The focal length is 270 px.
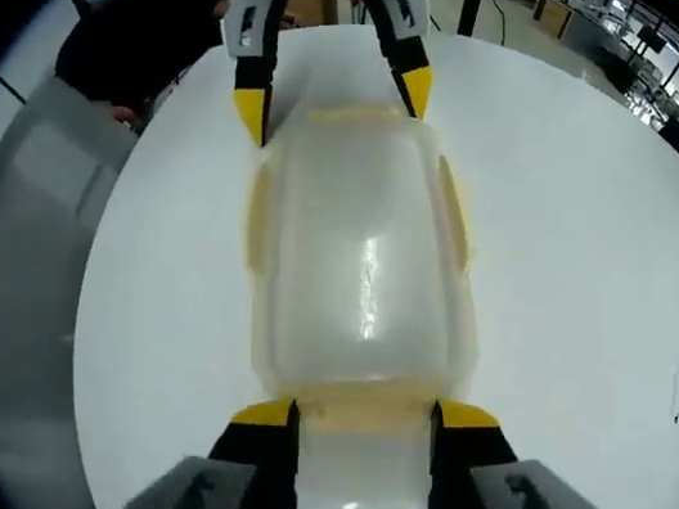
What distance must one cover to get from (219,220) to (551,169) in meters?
0.25

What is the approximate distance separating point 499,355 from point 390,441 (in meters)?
0.07

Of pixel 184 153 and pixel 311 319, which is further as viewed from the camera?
pixel 184 153

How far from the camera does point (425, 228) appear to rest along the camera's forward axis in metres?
0.15

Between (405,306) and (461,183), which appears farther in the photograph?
(461,183)

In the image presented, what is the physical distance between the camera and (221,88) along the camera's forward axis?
0.23 metres

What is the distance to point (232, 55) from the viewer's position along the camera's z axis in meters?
0.12

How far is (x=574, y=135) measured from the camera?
178mm

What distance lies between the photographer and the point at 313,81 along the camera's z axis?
213 mm

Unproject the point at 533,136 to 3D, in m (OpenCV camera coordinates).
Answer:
(0.164, -0.107, 0.175)

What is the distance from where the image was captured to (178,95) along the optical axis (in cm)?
24.1

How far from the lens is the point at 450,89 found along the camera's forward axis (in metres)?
0.20

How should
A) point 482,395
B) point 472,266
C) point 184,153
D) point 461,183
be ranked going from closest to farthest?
point 482,395 → point 472,266 → point 461,183 → point 184,153

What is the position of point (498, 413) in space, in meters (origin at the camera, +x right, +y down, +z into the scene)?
(0.082, 0.083, 0.106)

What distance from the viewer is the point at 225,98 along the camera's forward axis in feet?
0.72

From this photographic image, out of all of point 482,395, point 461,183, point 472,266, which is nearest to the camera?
point 482,395

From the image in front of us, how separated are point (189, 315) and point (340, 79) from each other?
0.23m

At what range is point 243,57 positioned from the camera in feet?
0.41

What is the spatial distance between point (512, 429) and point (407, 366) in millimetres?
74

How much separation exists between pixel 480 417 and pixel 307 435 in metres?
0.08

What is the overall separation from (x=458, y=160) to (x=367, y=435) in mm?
178

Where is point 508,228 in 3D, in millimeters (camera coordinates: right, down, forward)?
(104, -18, 145)
